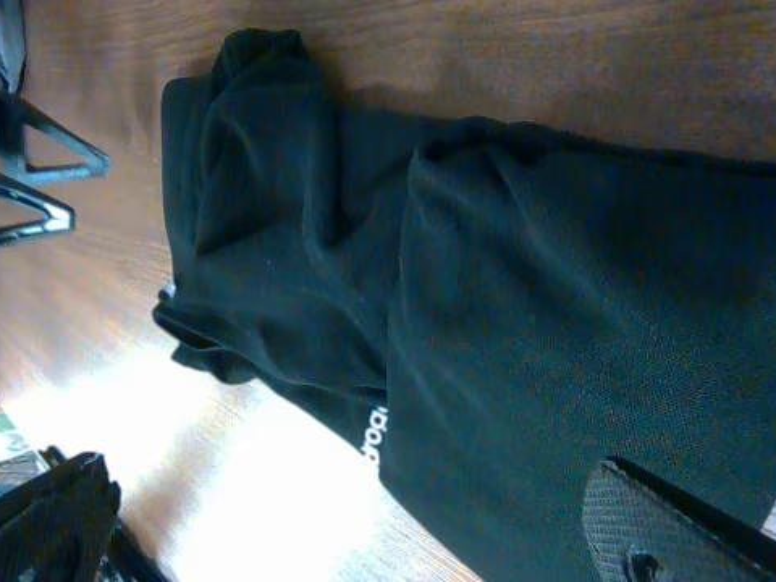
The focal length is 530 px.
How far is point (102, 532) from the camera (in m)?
0.092
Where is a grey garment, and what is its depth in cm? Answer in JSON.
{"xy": [7, 55], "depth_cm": 53.9}
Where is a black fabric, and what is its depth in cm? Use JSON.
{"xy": [542, 288], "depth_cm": 16.3}
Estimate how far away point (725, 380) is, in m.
0.137
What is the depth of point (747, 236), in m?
0.131
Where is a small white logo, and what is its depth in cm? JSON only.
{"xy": [377, 419], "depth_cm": 24.5}
